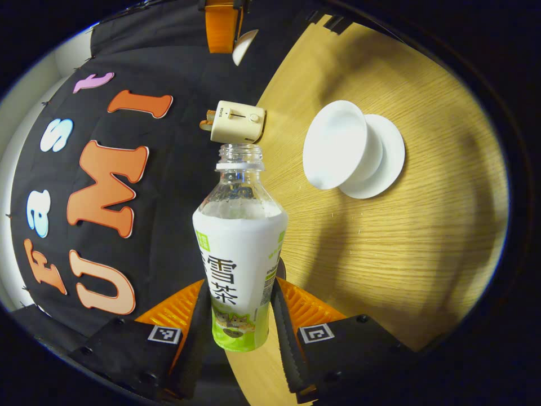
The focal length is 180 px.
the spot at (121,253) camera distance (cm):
43
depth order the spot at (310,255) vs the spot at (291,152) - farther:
spot at (291,152)
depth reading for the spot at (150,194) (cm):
47
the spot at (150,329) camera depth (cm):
5
